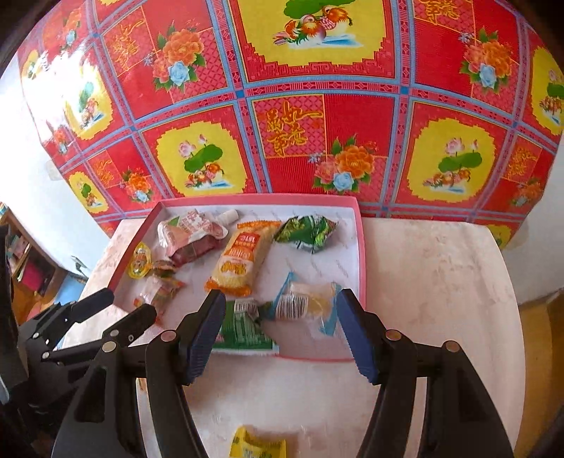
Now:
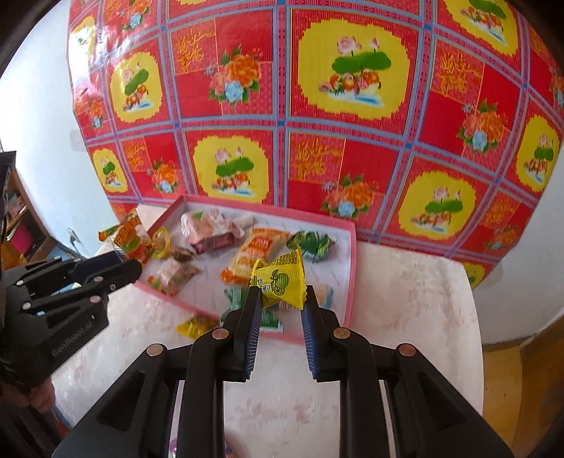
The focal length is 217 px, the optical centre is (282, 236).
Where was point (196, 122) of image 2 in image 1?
[150, 119]
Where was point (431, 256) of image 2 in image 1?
[452, 223]
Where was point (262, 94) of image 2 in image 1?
[210, 67]
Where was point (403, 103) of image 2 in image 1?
[386, 38]
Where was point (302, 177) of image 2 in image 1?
[281, 153]
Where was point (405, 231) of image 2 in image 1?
[419, 197]
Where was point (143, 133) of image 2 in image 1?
[105, 146]
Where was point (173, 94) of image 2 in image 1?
[121, 97]
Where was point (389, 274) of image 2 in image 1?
[407, 254]
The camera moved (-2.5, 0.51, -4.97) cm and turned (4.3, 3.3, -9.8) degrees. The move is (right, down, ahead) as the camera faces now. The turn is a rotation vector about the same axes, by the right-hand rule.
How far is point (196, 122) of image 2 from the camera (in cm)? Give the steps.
Match in image 1: (150, 119)
Lens distortion: too large to triangulate
Estimated depth: about 23.5 cm
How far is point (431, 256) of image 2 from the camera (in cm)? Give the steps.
Match in image 1: (452, 223)
Lens distortion: too large to triangulate
Estimated depth: about 28.2 cm
